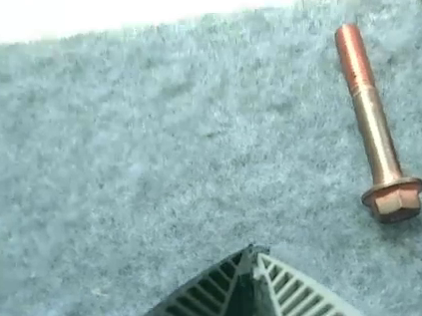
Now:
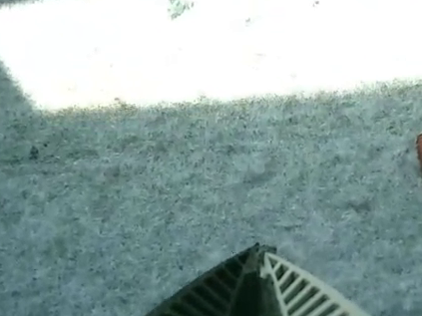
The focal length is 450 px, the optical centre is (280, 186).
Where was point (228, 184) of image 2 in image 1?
[148, 97]
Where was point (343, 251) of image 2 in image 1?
[267, 153]
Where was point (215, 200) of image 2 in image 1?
[135, 115]
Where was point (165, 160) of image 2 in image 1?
[80, 80]
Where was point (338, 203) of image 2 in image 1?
[260, 106]
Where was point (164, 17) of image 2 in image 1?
out of view
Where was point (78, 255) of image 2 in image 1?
out of view
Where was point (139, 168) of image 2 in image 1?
[53, 90]
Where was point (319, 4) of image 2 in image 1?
out of view
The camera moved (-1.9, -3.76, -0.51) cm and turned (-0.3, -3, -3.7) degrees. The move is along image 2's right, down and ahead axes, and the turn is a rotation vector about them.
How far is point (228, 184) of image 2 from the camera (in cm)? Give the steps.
In image 1: (148, 97)
Lens distortion: small
With the camera's turn undone = (148, 97) rotated by (0.3, 3, 3.7) degrees = (179, 88)
Shift in y = 88 − 184 = -96 px
Pixels from centre = 88 − 186 = -98 px
Depth = (focal length × move down − pixels from centre × move ahead) / shift = (450 × (-3.76) − (-98) × (-0.51)) / (-96) = (-1692 − 49.98) / (-96) = -1741.98 / (-96) = 18.1 cm
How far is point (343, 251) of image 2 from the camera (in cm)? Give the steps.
In image 1: (267, 153)
Lens distortion: small
With the camera's turn undone = (267, 153) rotated by (0.3, 3, 3.7) degrees = (293, 151)
Shift in y = 151 − 251 = -100 px
Pixels from centre = 151 − 186 = -35 px
Depth = (focal length × move down − pixels from centre × move ahead) / shift = (450 × (-3.76) − (-35) × (-0.51)) / (-100) = (-1692 − 17.85) / (-100) = -1709.85 / (-100) = 17.1 cm
